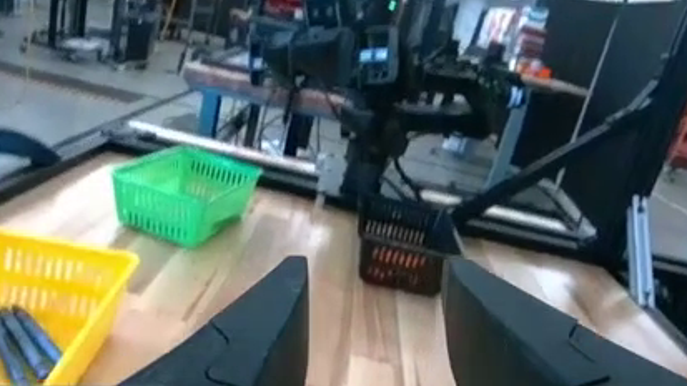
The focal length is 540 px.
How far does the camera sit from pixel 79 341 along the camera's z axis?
0.958 ft

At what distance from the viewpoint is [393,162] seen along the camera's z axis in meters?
0.76

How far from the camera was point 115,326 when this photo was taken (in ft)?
1.31

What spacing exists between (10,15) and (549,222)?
231.75 inches

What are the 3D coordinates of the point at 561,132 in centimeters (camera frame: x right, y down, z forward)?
(171.2, -47.8, 426.0)

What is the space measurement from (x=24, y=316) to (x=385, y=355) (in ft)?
0.90

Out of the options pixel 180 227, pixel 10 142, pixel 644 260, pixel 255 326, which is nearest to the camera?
pixel 255 326

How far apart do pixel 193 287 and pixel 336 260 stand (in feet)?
0.57

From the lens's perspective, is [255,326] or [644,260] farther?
[644,260]

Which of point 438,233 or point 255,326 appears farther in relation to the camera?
point 438,233

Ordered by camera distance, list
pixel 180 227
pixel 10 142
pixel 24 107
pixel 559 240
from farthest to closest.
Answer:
pixel 24 107 > pixel 559 240 > pixel 10 142 > pixel 180 227

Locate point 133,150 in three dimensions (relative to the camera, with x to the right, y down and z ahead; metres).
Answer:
(-0.297, -0.060, 0.755)

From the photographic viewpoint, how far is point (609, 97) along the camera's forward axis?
397.5 cm

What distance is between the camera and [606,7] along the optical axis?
4025mm

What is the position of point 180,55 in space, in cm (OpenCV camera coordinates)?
(-170.4, -143.4, 558.1)

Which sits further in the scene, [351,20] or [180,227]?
[351,20]

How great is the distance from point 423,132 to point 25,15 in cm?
572.8

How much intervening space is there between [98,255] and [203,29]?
5.44 m

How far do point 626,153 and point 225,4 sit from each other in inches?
200.91

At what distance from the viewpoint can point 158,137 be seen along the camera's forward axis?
0.81m

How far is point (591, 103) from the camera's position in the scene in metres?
4.14

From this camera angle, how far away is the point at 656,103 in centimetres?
70.2

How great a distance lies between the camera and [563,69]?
427.7 cm
